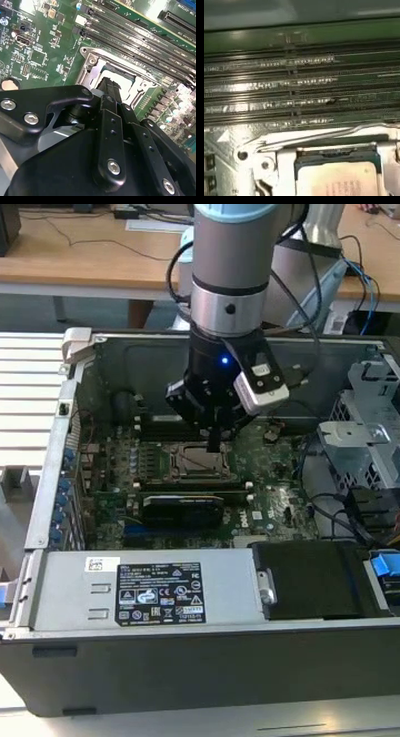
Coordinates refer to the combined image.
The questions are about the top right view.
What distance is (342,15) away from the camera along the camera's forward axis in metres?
0.193

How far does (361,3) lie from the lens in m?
0.174

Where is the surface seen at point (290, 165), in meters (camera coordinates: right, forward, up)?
(-0.005, 0.197, -0.033)

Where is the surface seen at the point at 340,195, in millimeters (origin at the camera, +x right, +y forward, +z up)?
(19, 192, -47)

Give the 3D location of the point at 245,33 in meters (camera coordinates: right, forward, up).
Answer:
(-0.028, 0.204, 0.032)

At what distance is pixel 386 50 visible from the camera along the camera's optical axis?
0.195 meters

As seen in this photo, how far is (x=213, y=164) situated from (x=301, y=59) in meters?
0.069

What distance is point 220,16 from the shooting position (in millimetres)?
188

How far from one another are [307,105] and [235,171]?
49mm

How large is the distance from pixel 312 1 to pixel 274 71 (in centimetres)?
4.9

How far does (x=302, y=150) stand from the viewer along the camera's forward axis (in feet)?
0.650

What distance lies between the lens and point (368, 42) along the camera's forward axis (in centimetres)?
19.6

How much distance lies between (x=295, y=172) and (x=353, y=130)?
0.116 feet

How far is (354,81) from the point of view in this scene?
197 mm

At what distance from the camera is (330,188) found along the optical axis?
0.193 metres

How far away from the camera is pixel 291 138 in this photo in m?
0.201

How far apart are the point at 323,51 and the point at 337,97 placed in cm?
2.4
